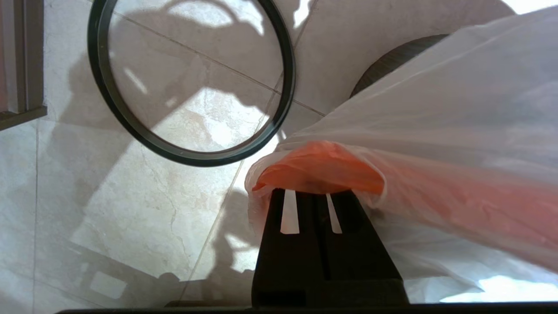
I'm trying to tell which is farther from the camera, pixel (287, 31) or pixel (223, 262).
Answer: Pixel (223, 262)
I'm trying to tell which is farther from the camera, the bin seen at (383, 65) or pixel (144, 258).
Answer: Pixel (144, 258)
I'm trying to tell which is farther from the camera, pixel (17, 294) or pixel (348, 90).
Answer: Pixel (17, 294)
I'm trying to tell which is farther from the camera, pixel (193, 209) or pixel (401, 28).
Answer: Pixel (193, 209)
